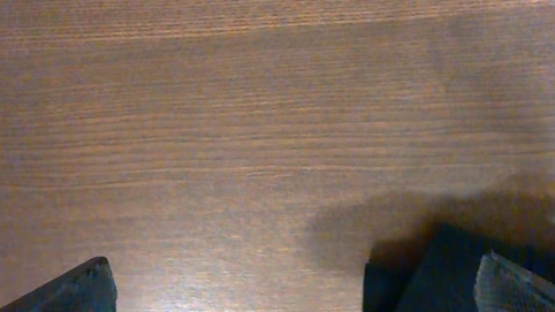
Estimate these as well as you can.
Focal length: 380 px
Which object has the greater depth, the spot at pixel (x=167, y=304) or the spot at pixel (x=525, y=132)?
the spot at pixel (x=167, y=304)
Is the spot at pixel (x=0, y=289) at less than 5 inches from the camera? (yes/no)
no
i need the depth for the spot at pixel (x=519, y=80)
9.7 inches
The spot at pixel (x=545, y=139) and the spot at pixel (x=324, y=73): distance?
6.3 inches
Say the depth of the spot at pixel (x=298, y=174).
10.8 inches
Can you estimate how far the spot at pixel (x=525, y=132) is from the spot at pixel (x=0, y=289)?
16.6 inches
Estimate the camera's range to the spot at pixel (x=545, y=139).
9.8 inches
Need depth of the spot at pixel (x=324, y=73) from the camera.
10.3 inches
